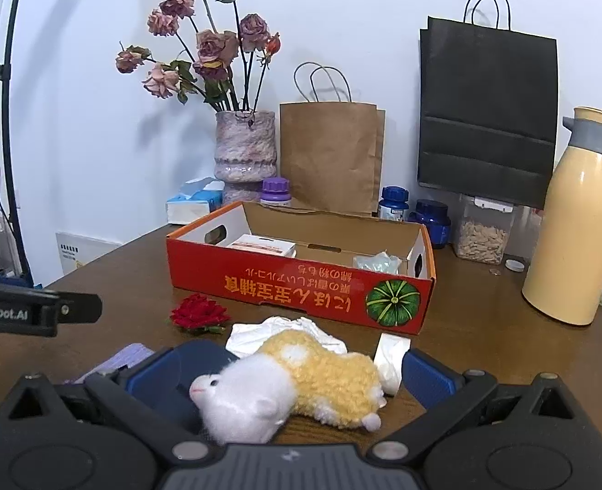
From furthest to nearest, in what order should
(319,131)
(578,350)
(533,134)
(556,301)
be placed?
(319,131) → (533,134) → (556,301) → (578,350)

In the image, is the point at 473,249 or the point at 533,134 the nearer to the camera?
the point at 533,134

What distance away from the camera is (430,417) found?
0.07 metres

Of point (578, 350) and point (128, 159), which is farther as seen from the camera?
point (128, 159)

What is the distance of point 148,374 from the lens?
97 mm

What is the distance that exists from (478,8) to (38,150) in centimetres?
148.3

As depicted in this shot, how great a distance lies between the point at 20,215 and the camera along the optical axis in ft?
3.85

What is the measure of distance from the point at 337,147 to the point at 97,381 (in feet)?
2.01

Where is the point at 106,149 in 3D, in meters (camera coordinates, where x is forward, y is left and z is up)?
(0.901, 0.596, 0.306)

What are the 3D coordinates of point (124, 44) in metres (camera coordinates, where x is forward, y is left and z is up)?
(0.768, 0.503, 0.596)

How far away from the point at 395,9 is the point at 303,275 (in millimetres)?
593

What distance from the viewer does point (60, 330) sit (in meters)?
0.31

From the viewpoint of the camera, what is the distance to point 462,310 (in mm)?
412

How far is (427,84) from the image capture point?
51.5 cm

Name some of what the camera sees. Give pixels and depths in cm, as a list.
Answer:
- yellow-and-white plush toy (291, 387): 21.0 cm

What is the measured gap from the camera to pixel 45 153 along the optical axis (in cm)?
99.7

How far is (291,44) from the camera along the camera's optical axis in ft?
2.15

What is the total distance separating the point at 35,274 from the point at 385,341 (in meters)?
1.69
